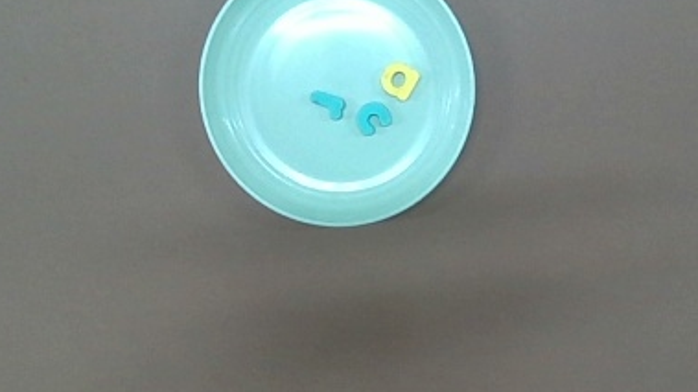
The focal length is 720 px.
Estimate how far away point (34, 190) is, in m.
0.553
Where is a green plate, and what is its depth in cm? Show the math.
Pixel: (317, 48)
Edge pixels: (199, 87), (474, 87)
Apparent size = 474 - 199 = 275 px
Real size ≈ 19.7 cm
Depth = focal length * real size / apparent size = 720 * 19.7 / 275 = 51.6 cm
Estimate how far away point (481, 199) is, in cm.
55.0
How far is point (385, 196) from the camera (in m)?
0.536
